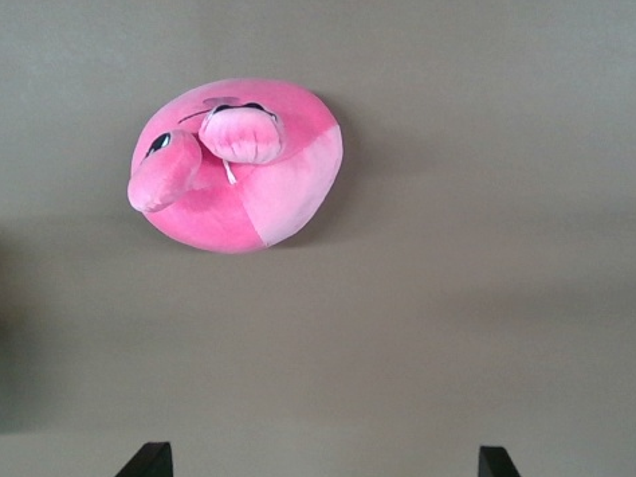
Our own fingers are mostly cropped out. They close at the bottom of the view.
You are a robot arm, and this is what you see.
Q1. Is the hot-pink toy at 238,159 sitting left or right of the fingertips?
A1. Left

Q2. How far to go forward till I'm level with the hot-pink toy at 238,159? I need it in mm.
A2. 194 mm

